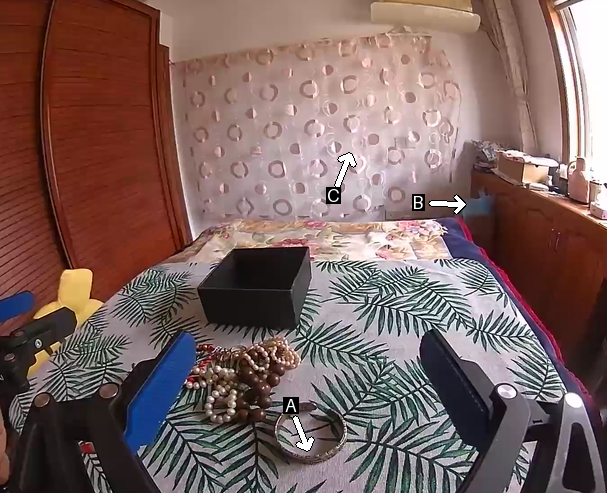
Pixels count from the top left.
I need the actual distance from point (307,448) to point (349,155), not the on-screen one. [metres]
around 2.1 m
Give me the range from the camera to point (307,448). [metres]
around 0.2 m
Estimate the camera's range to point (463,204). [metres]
around 1.6 m
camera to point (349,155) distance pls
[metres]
around 2.1 m
